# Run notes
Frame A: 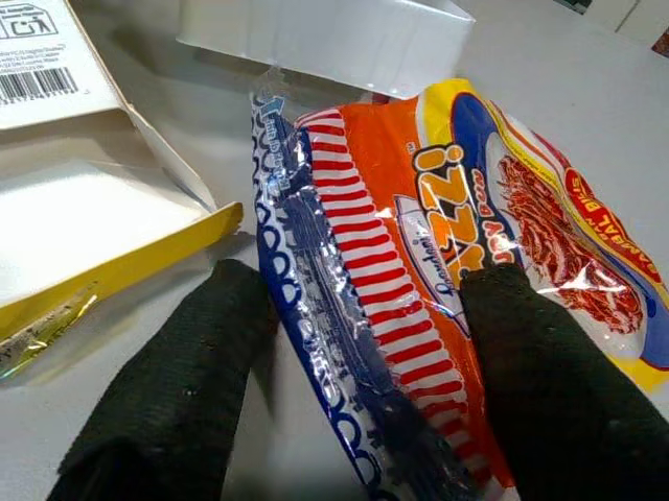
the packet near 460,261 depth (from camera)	0.101m
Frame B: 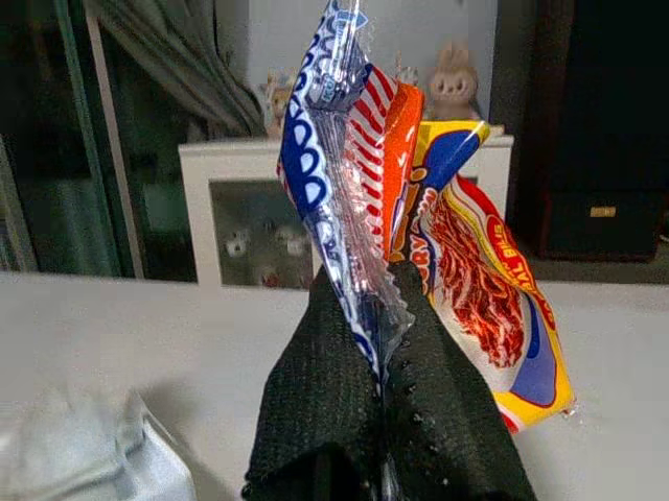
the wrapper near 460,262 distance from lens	0.142m
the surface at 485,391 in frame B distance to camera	0.063m
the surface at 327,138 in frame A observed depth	0.110m
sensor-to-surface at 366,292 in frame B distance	0.071m
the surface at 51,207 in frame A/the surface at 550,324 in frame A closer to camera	the surface at 550,324 in frame A
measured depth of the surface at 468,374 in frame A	0.082m
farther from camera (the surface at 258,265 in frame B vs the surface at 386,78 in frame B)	the surface at 258,265 in frame B
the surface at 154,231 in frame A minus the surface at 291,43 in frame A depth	-0.047m
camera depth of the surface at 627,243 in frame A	0.122m
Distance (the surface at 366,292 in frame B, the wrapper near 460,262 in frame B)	0.081m
